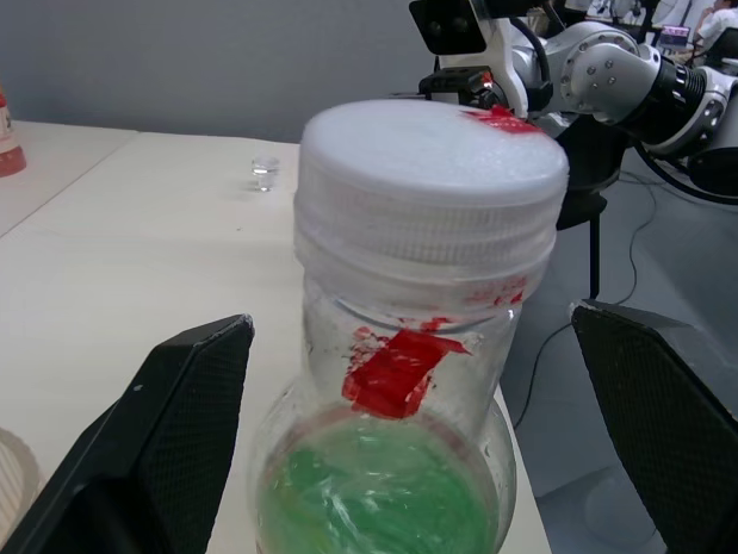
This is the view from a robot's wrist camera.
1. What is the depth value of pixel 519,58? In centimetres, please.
29.2 cm
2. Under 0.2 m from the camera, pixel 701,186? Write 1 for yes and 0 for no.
0
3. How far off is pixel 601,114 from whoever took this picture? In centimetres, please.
33.2 cm
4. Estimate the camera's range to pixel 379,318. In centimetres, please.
6.6 cm
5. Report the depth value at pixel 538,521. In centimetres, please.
19.4 cm
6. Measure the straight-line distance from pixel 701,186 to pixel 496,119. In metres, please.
0.322 m
